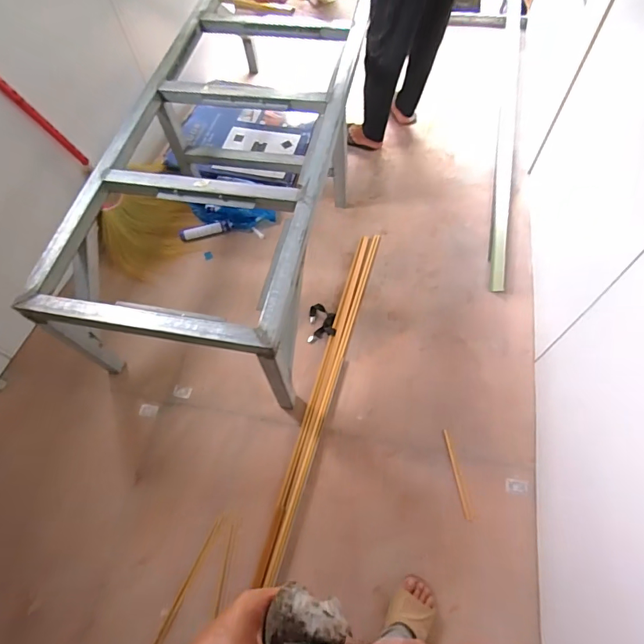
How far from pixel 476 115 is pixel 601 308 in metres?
1.422

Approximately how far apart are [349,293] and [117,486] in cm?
102.3

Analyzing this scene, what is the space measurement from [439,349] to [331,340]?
0.386 meters

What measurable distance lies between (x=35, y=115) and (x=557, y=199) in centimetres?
191.9

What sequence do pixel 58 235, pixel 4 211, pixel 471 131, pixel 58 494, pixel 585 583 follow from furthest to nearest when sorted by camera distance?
pixel 471 131, pixel 4 211, pixel 58 494, pixel 58 235, pixel 585 583

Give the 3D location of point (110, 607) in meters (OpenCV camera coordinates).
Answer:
(-0.612, 0.828, 1.268)

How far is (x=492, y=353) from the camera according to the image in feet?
5.016

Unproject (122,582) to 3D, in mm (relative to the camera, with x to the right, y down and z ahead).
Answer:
(-592, 774, 1299)

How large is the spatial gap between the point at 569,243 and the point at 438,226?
0.499 metres

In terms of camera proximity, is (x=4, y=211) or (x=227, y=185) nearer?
(x=227, y=185)

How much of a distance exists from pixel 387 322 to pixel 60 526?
1.251 m

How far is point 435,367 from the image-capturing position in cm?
153.0

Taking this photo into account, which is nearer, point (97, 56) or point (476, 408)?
point (476, 408)

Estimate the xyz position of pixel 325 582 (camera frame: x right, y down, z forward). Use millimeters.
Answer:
(9, 721, 1214)

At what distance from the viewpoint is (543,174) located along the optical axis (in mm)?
1900

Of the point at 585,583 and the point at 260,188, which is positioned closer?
the point at 585,583

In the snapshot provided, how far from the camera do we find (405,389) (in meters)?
1.493

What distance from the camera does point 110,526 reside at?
1.345 meters

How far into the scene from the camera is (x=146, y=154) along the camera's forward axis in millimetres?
2066

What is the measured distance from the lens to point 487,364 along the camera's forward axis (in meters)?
1.511

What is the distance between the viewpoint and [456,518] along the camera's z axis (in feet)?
4.183

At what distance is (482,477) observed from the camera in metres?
1.331

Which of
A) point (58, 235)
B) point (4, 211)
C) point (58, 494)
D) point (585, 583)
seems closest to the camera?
point (585, 583)
